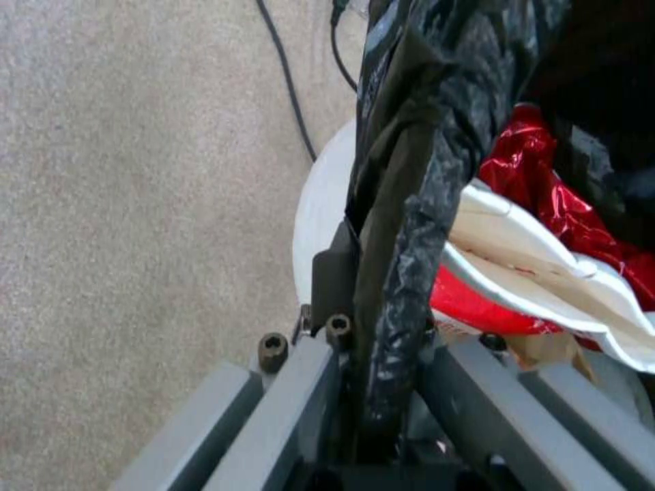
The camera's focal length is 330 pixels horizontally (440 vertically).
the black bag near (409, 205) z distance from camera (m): 0.07
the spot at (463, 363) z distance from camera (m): 0.08
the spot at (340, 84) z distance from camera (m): 0.49
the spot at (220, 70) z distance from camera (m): 0.39
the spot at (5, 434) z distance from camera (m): 0.28
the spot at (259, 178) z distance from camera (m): 0.42
